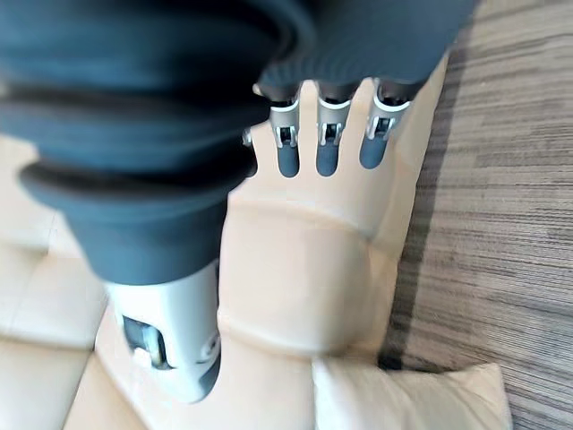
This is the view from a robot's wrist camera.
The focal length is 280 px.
The actual distance between the surface at <215, 108> and the surface at <489, 156> is close to 759 millimetres.
The actual distance between the surface at <443, 120> and the surface at <472, 270> is close to 377 millimetres.
The actual distance between the surface at <393, 64> and the surface at <141, 251> is close to 78 millimetres.
In camera coordinates, the surface at <489, 156> has a depth of 621 millimetres.
